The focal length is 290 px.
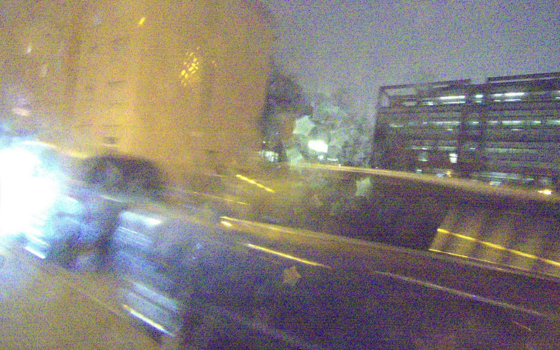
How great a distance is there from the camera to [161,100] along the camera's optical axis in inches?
735

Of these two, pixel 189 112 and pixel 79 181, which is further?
pixel 189 112

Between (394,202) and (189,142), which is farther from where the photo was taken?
(189,142)

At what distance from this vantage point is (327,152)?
147 feet

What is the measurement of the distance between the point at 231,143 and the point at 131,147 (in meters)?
8.53

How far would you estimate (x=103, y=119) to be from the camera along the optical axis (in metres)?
19.5

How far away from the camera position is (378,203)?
72.5 inches

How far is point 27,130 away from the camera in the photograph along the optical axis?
10.9 metres

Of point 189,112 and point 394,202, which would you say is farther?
point 189,112

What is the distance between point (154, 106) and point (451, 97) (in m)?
19.5

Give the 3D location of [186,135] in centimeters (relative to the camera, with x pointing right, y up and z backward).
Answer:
(-678, 323, -2054)

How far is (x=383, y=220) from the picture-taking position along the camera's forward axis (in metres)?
1.81

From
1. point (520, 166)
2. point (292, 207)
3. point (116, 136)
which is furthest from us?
point (520, 166)

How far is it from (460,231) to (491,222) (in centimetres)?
15

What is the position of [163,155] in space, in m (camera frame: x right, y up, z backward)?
(-7.88, 1.74, -19.21)

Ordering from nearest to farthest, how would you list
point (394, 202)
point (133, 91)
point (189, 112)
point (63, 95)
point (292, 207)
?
point (394, 202) → point (292, 207) → point (133, 91) → point (189, 112) → point (63, 95)

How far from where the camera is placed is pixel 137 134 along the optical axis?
694 inches

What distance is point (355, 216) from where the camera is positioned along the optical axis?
1928mm

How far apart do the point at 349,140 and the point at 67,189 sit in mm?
39822

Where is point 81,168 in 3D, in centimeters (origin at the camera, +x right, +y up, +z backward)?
(-269, 18, -387)

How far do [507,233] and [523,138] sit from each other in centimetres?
4431

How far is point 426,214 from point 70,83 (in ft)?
96.7

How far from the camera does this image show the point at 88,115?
2078 centimetres
